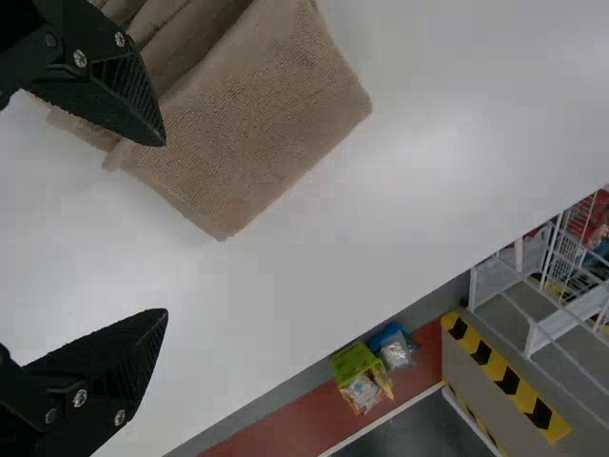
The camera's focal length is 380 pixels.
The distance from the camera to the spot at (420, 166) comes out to 43.0 cm.
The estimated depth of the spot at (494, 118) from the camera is 43.9 cm.
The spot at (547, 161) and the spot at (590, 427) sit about 178.5 cm from each other.
